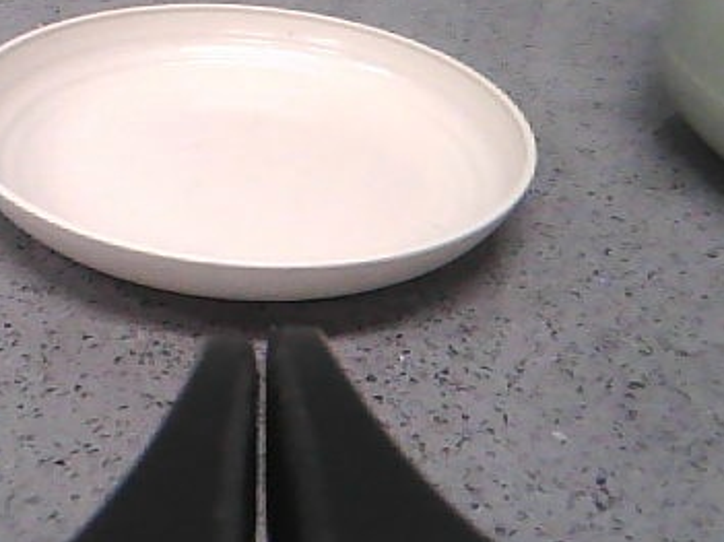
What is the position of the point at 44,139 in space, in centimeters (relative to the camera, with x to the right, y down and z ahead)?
(-11.1, -4.5, 34.7)

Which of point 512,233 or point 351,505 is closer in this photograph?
point 351,505

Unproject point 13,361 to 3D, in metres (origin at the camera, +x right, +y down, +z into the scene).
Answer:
(-0.091, 0.024, 0.264)

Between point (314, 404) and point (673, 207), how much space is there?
0.305m

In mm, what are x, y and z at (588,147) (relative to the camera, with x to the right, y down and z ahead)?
(89, -49, 412)

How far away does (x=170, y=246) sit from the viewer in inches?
12.07

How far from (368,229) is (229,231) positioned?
44mm

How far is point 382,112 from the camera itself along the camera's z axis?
395 mm

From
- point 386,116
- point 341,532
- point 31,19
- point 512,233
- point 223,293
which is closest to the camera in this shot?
point 341,532

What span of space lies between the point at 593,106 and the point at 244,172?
0.174 m

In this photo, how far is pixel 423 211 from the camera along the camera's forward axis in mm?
341

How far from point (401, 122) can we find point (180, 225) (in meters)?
0.110

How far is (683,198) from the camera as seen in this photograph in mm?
385

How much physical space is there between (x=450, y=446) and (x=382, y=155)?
0.137 meters

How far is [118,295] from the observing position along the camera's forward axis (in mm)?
292

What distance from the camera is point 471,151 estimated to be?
36.5 centimetres

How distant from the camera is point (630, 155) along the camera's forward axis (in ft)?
1.348

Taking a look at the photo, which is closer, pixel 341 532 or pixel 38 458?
pixel 341 532

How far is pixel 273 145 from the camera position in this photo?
36.7cm

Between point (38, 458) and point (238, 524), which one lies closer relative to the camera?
point (238, 524)

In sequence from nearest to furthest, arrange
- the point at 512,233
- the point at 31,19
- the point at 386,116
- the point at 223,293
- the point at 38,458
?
1. the point at 38,458
2. the point at 223,293
3. the point at 512,233
4. the point at 386,116
5. the point at 31,19

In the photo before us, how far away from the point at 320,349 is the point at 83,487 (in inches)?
5.52

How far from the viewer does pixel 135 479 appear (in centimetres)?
8.6
